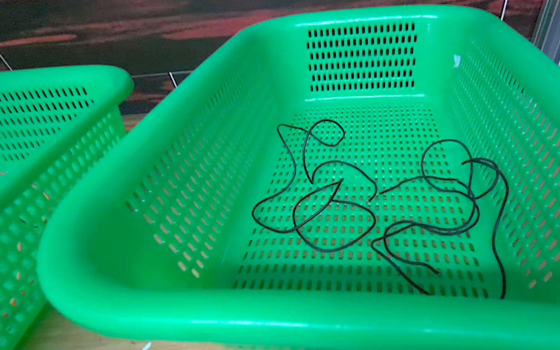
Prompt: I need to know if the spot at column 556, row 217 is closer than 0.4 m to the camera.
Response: yes

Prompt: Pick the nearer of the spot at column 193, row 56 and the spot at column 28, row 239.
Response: the spot at column 28, row 239

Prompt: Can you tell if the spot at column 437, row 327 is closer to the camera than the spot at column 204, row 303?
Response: yes

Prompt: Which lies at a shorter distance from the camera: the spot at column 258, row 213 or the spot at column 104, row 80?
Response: the spot at column 258, row 213

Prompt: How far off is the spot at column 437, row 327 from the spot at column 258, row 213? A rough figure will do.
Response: about 0.19 m

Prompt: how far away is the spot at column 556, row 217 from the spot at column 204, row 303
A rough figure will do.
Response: about 0.18 m

